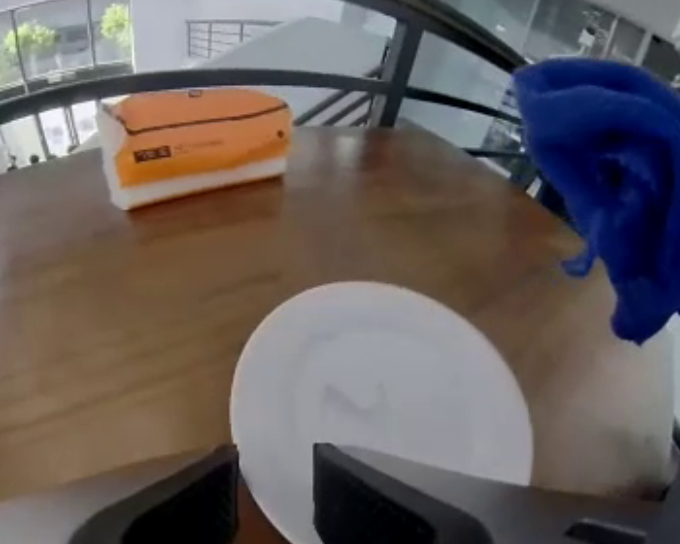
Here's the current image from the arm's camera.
Give the pixel coordinates of the white plate. (405, 383)
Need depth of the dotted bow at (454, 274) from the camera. There isn't a dotted bow in this view.
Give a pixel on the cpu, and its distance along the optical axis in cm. This photo doesn't show any cpu.
